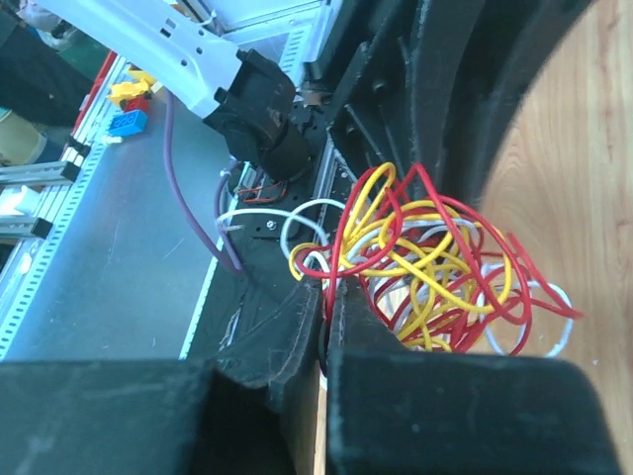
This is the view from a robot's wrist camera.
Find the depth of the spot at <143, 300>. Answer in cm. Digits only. 55.4
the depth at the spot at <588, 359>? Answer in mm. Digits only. 304
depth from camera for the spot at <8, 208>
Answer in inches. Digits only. 33.2
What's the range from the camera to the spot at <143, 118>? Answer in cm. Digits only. 73.3
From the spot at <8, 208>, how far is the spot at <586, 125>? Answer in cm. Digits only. 96.1
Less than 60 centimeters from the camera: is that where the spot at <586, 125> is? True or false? True
